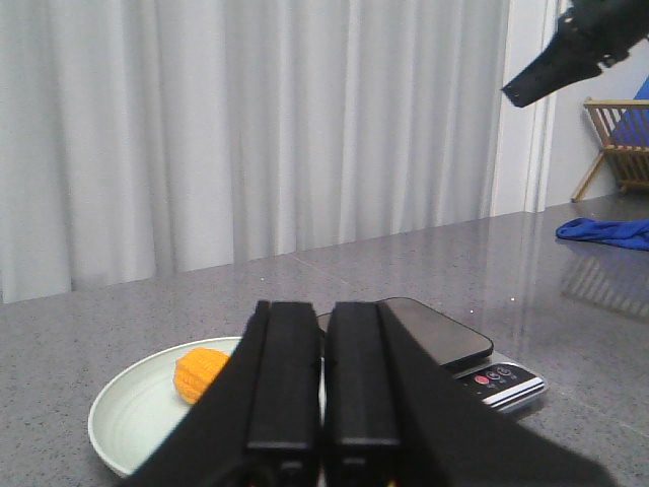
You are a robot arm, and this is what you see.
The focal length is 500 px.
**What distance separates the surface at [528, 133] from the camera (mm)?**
It's 1195 mm away.

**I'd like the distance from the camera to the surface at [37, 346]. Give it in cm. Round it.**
Roughly 53 cm from the viewpoint.

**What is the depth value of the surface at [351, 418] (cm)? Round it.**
It's roughly 8 cm from the lens.

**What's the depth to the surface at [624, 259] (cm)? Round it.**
It's roughly 83 cm from the lens.

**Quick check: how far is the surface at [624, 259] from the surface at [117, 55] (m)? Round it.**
My estimate is 0.84 m.

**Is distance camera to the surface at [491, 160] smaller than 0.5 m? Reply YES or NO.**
NO.

